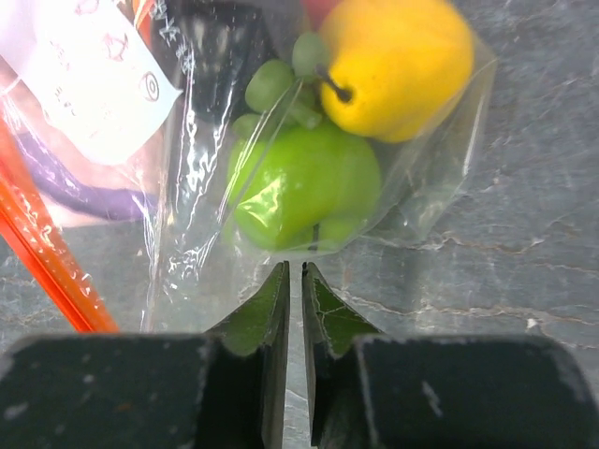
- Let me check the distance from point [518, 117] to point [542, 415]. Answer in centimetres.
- About 21.9 centimetres
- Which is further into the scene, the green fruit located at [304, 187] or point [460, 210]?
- Point [460, 210]
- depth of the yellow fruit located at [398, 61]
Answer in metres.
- About 0.147 metres
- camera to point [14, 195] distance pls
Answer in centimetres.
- About 13.6 centimetres
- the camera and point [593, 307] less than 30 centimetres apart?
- Yep
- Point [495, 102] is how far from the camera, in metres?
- About 0.210 metres
